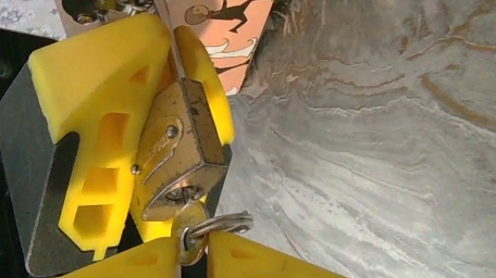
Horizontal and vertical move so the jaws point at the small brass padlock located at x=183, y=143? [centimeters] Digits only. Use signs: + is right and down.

[+0, -2]

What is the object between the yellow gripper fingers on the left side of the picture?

It is a worn brass-coloured padlock.

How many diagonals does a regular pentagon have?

Five

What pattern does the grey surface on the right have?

It has wavy, marble-like veins in white, grey and brown.

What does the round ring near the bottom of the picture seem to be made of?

Shiny metal

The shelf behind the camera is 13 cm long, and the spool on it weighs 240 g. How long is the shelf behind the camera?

13 cm

